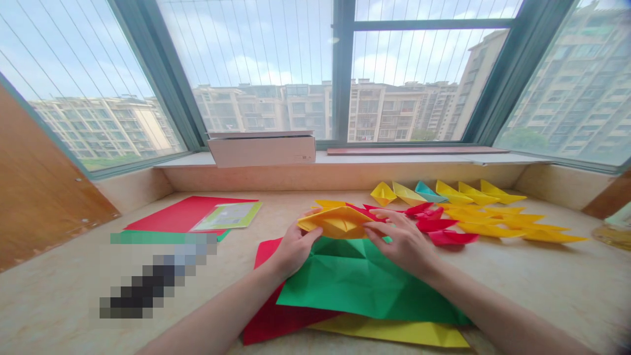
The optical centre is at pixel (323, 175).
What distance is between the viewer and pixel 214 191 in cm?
67.9

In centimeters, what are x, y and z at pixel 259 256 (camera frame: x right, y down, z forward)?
(-13.5, 22.8, 33.0)

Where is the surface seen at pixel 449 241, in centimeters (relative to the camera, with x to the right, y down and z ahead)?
(30.4, 21.4, 37.5)

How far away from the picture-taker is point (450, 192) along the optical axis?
580 millimetres

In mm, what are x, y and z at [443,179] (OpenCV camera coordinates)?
(507, 26, 658)

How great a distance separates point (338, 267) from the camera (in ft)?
0.95

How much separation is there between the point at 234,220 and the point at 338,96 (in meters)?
0.79

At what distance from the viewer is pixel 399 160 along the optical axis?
67.7cm

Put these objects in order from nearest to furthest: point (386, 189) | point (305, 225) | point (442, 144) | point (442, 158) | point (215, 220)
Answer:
point (305, 225), point (215, 220), point (386, 189), point (442, 158), point (442, 144)

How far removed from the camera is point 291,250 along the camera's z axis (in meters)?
0.25

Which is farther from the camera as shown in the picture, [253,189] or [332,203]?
[253,189]

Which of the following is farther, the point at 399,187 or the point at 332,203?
the point at 399,187

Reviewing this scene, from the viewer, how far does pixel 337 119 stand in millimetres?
777

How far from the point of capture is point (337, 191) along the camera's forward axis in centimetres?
67.1

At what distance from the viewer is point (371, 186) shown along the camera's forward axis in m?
0.68

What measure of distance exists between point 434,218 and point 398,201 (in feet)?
0.49

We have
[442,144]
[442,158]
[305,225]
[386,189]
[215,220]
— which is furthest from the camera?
[442,144]

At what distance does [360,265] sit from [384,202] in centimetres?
29.2

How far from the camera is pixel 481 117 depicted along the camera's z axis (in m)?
0.81

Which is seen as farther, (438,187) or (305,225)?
(438,187)

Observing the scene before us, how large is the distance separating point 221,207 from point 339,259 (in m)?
0.46

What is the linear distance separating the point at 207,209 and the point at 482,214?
2.898 ft

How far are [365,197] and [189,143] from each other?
93.9 cm
